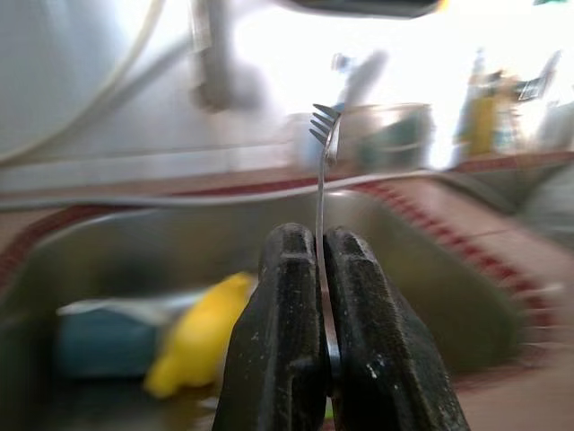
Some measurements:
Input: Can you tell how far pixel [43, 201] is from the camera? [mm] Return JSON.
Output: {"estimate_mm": 412}
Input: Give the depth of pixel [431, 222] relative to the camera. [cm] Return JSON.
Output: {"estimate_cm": 38.7}
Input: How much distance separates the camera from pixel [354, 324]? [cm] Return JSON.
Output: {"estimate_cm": 6.2}
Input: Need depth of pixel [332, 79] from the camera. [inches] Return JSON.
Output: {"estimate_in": 17.7}
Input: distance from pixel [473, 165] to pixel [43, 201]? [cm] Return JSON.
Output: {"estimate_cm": 59.8}
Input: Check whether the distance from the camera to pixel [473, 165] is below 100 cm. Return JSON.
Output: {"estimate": true}
